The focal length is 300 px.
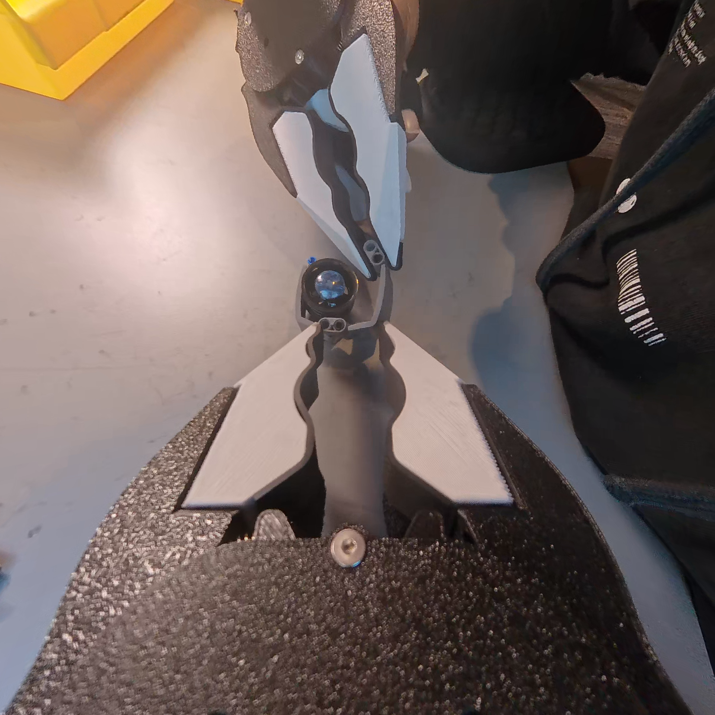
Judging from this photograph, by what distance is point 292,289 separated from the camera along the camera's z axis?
197mm

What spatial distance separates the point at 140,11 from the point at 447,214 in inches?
13.23

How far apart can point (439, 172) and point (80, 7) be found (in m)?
0.284

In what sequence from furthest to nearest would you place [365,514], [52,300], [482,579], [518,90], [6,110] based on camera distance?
[518,90], [6,110], [52,300], [365,514], [482,579]

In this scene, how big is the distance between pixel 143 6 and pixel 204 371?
1.179 feet

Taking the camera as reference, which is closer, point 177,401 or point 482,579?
point 482,579

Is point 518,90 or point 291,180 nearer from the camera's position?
point 291,180

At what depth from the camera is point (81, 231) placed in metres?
0.194

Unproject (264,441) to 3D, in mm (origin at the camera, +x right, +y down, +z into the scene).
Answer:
(-24, 21, 77)

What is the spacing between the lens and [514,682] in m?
0.039

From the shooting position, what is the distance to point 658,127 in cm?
15.4

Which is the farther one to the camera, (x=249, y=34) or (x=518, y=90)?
(x=518, y=90)

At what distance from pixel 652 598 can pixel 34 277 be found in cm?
38.2

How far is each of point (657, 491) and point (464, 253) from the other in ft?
0.577

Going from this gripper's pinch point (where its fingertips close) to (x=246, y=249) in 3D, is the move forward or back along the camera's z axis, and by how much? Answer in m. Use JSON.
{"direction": "forward", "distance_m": 0.052}

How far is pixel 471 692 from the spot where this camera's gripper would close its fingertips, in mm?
129

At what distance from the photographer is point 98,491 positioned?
5.57 inches

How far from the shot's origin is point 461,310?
206mm

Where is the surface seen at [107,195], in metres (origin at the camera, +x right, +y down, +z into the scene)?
(-0.172, -0.112, 0.207)

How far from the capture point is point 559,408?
187 millimetres

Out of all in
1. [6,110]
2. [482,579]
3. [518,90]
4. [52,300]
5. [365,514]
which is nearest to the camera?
[482,579]

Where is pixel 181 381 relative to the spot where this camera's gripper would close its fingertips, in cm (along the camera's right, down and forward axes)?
(-9.7, 2.7, 1.3)

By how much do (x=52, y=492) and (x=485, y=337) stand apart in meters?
0.247

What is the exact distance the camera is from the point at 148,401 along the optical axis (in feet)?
0.524

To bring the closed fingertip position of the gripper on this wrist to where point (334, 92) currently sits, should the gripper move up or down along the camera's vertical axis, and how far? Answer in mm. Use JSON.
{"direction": "up", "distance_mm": 117}

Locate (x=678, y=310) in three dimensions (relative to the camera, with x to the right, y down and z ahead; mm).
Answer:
(143, -21, 134)

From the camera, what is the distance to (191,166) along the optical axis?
227 mm
